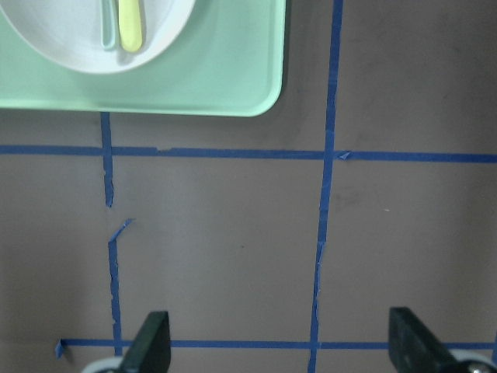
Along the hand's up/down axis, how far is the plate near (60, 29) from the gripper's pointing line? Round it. Up: 20cm
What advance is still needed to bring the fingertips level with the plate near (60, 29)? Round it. 22cm
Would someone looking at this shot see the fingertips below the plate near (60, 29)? Yes
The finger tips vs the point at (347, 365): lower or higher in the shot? Higher
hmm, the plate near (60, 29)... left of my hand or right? Left
